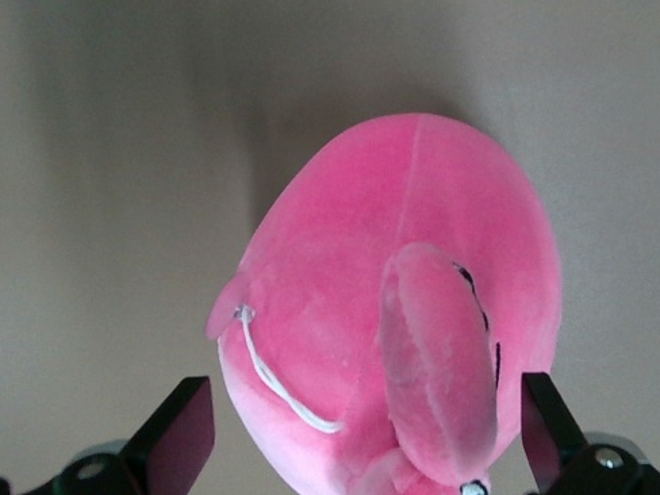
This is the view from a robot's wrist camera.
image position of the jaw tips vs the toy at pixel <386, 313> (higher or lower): lower
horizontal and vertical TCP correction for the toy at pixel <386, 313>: 0.2 inches to the right and 1.2 inches up
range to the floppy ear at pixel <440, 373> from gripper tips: 1.6 inches
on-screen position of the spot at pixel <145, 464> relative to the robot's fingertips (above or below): below
